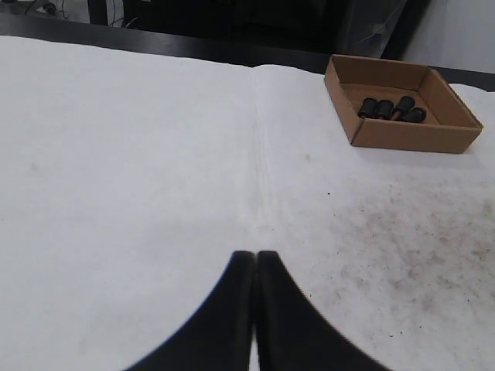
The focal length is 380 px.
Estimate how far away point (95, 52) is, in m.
0.505
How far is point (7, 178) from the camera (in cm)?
33.1
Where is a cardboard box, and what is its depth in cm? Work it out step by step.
Location: (451, 127)
Edge pixels: (332, 99), (470, 112)
Span in the image = sqrt((470 - 332)^2 + (112 - 99)^2) = 139 px
Actual span: about 17.5 cm
Distance = focal length * actual span / span in the image = 380 * 17.5 / 139 = 47.8 cm
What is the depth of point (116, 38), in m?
0.547
